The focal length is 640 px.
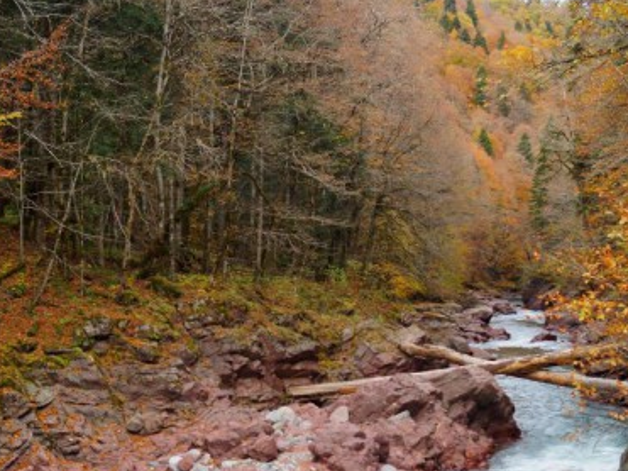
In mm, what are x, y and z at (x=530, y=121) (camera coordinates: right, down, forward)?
(23880, -12533, 73658)

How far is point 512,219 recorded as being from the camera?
136 feet

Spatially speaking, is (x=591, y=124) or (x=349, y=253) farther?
(x=349, y=253)

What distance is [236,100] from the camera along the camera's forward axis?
57.2 ft

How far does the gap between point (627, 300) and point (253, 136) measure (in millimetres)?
13352

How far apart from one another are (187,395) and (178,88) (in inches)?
330

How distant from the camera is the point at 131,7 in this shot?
1561 centimetres

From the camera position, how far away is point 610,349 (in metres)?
7.06

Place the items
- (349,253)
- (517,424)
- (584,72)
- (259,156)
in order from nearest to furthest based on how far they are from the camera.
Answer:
(584,72)
(517,424)
(259,156)
(349,253)

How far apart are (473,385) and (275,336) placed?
5.06 m

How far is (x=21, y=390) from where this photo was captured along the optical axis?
1119cm

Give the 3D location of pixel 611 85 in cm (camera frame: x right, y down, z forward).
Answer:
(740, -370, 1676)

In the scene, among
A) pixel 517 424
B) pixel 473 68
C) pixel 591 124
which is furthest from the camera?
pixel 473 68

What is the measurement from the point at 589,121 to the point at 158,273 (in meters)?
17.0

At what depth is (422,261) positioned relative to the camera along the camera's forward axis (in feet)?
101

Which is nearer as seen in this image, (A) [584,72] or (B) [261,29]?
(A) [584,72]

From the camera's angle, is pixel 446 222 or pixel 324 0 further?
pixel 446 222

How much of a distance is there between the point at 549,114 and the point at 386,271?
11.3m

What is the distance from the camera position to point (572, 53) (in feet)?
29.5

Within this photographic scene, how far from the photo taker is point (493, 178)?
59096 millimetres

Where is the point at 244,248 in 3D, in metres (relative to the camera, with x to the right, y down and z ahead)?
(-2.62, 0.49, 23.97)

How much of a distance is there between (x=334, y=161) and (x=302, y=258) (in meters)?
5.94

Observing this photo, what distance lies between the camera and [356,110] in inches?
884
